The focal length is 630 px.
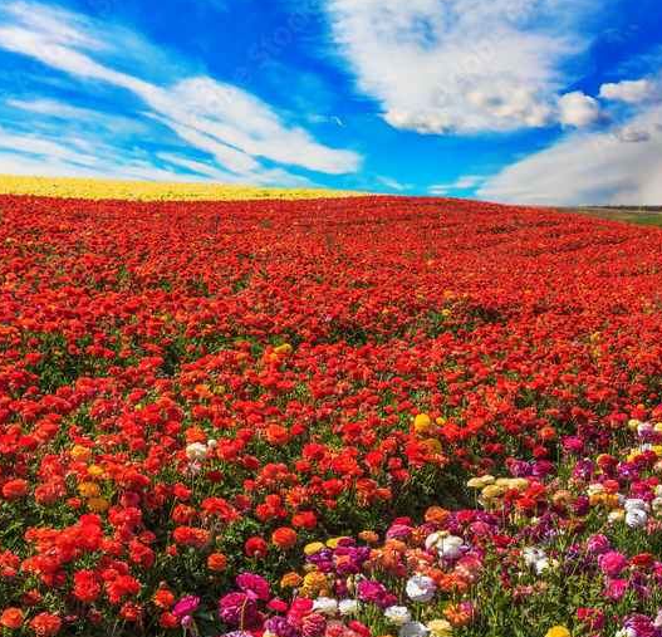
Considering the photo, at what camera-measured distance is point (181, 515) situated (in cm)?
468

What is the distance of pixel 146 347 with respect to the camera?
9135 millimetres

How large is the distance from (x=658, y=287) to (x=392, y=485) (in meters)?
15.3

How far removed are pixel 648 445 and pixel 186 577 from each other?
4734 millimetres

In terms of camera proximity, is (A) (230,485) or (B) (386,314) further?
(B) (386,314)

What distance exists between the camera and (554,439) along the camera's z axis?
24.6ft

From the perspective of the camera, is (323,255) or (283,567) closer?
(283,567)

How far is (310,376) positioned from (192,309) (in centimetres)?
339

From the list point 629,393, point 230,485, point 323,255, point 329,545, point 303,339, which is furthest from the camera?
point 323,255

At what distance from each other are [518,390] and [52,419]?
5.50 metres

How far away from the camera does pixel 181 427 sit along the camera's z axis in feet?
20.1

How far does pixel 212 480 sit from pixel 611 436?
4.86 metres

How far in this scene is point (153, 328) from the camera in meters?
9.47

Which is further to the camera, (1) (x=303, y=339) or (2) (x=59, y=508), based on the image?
(1) (x=303, y=339)

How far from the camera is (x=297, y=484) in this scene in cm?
553

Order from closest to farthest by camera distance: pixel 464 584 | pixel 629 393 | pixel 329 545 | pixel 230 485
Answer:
pixel 464 584 < pixel 329 545 < pixel 230 485 < pixel 629 393

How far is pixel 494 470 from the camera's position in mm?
6836

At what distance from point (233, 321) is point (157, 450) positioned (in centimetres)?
479

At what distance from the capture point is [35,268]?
12.4m

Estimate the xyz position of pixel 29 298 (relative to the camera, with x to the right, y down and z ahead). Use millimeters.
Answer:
(-4495, -338, 9684)

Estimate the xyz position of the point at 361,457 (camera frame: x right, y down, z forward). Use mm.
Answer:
(315, 1371, 6469)

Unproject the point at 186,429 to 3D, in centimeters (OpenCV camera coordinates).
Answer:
(-138, 104, 631)

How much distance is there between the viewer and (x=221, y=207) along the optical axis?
2850 cm
